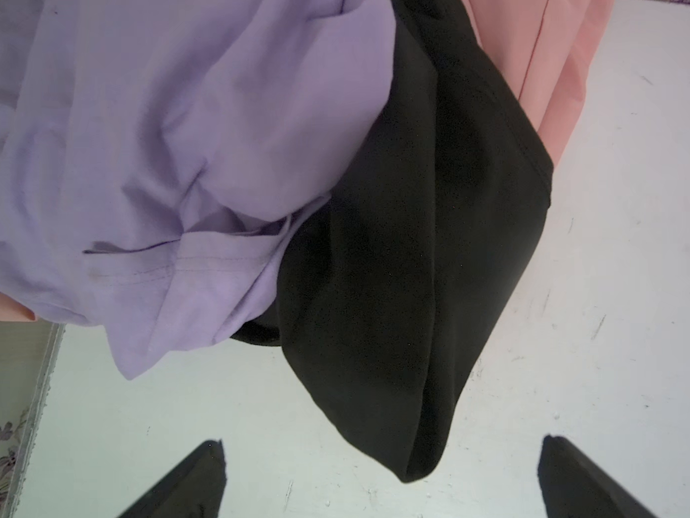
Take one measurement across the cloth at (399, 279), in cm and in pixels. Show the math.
Physical span ≈ 18.1 cm
Opposite edges: (343, 435), (482, 51)
Apparent span = √((482 - 343)² + (435 - 51)²) = 408 px
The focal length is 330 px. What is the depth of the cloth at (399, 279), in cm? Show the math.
Distance from the camera = focal length · physical span / apparent span = 330 · 18.1 / 408 = 14.6 cm
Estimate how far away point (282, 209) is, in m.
0.16
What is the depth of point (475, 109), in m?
0.16
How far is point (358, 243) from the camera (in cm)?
15.5
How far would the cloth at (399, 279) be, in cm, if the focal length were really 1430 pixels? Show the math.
Distance from the camera = focal length · physical span / apparent span = 1430 · 18.1 / 408 = 63.4 cm
